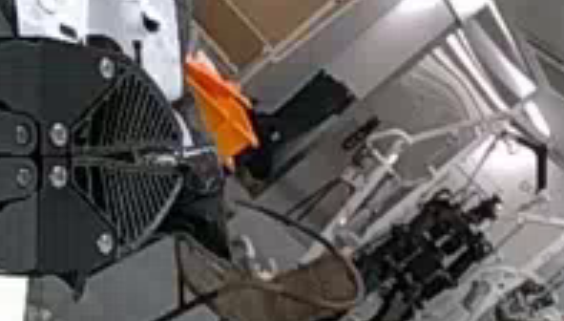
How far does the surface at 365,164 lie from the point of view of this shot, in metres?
3.847m
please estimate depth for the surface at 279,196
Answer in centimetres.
549.1cm
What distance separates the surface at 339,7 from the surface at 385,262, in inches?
71.3in
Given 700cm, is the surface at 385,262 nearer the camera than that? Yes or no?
yes
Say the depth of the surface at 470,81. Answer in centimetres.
567.0cm
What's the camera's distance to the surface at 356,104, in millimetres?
5432mm
